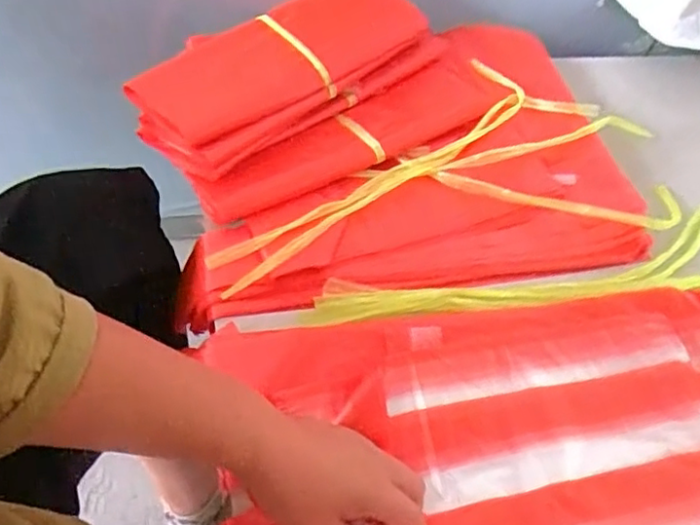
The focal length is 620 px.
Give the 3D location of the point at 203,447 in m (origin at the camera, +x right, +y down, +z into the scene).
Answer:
(-0.091, 0.115, 0.380)

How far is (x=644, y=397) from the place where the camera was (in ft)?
1.783

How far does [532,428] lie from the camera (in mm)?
519

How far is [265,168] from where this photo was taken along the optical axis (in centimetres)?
61.3

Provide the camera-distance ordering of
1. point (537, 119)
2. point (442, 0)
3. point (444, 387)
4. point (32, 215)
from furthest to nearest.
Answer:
point (442, 0)
point (537, 119)
point (32, 215)
point (444, 387)

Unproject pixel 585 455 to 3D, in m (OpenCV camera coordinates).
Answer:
(0.185, 0.152, 0.512)

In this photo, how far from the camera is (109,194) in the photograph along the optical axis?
0.601 meters

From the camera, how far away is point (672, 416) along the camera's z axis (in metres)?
0.538

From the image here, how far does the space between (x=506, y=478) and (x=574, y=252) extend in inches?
10.15

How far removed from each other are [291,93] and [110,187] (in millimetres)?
206

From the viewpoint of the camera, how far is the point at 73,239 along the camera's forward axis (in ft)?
1.969

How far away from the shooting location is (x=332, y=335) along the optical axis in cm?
54.1

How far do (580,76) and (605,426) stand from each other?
0.537 metres

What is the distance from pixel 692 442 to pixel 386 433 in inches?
9.82

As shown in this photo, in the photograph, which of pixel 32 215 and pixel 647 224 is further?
pixel 647 224

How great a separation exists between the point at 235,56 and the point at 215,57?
0.021 metres

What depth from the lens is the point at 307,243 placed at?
1.916 feet

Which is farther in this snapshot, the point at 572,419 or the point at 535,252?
the point at 535,252

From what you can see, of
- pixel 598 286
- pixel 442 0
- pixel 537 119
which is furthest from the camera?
pixel 442 0

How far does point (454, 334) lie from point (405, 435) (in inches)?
4.07

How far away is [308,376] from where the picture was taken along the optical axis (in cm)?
50.6

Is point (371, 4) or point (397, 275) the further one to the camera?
point (371, 4)

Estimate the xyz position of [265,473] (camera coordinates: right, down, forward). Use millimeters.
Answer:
(-54, 134, 393)
